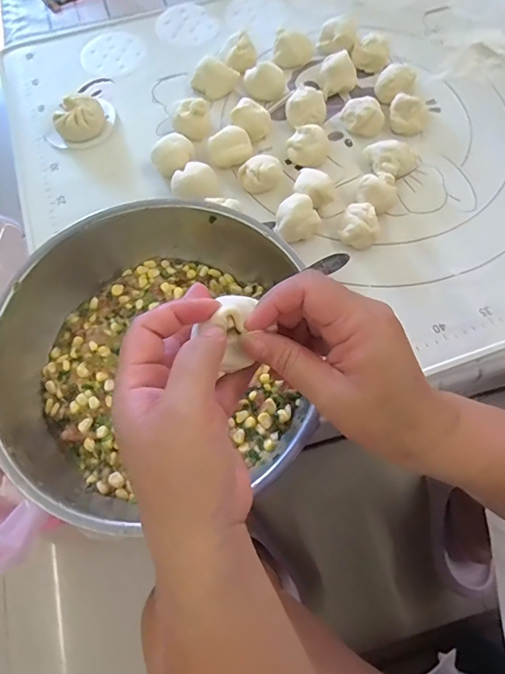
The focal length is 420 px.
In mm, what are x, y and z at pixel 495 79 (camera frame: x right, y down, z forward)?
(307, -326, 533)

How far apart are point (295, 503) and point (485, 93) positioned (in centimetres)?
70.1

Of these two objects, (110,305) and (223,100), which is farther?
(223,100)

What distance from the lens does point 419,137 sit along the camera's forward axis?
19.64 inches

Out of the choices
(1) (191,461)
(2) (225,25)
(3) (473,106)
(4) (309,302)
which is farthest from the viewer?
(2) (225,25)

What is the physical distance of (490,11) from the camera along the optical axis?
0.592m

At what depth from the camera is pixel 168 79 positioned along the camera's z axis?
0.542 m

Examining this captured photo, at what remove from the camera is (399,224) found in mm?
455

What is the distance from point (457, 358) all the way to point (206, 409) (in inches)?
11.93

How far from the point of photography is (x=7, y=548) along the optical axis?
50.0 centimetres

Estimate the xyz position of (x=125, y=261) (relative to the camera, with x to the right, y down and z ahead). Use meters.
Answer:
(-0.141, -0.084, 0.470)

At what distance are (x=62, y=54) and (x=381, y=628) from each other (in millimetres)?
987

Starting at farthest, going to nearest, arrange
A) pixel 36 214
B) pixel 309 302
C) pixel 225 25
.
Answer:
pixel 225 25 → pixel 36 214 → pixel 309 302

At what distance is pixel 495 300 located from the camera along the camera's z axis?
16.62 inches

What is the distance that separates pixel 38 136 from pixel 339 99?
1.221 ft

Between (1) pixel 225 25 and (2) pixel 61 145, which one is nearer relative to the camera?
(2) pixel 61 145

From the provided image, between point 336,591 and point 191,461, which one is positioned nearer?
point 191,461

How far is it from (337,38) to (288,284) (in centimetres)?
47.6

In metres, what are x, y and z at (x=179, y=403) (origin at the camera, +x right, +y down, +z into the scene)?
(-0.031, 0.029, 0.181)

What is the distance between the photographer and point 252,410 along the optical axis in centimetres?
34.2

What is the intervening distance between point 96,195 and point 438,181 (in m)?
0.391

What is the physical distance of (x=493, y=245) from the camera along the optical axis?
44.4 cm

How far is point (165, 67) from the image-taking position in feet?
1.810
